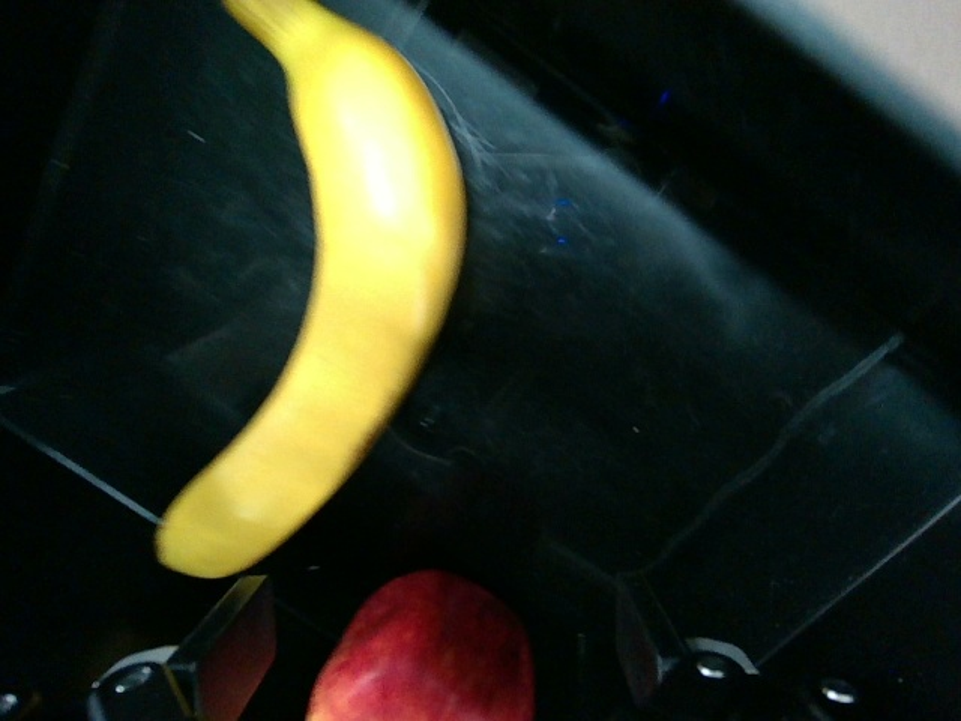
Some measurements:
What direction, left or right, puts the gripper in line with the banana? Easy: left.
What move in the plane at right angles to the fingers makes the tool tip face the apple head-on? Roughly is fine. The offset is 0.01 meters to the left and 0.02 meters down.
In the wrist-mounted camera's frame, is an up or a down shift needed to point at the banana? Camera frame says up.
